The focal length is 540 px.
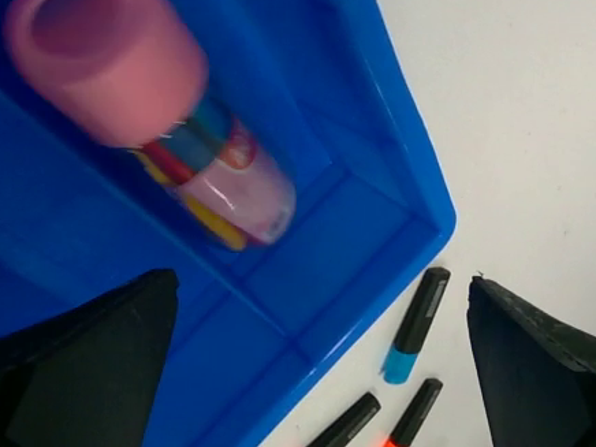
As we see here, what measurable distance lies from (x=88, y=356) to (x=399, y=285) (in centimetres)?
15.6

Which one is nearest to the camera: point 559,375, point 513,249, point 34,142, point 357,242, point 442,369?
point 559,375

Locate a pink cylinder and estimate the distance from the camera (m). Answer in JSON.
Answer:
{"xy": [108, 43], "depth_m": 0.153}

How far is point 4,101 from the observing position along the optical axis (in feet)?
0.616

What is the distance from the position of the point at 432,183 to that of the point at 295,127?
81 mm

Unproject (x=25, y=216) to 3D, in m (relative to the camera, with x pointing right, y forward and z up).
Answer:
(-0.103, 0.211, 0.003)

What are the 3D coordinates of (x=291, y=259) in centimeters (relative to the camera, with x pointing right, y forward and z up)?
(-0.2, 26.3, -1.7)

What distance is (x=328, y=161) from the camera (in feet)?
0.935

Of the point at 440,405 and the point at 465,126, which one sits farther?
the point at 440,405

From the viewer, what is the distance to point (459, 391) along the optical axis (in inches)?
22.57

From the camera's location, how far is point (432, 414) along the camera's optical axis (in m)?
0.560

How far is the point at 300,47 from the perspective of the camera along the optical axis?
196 millimetres

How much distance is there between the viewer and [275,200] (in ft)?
0.715

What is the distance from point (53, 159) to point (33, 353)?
0.134 meters

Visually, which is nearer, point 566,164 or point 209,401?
point 209,401

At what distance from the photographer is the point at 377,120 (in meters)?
0.194

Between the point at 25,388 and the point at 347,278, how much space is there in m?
0.171

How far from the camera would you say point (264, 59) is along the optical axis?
0.233 metres
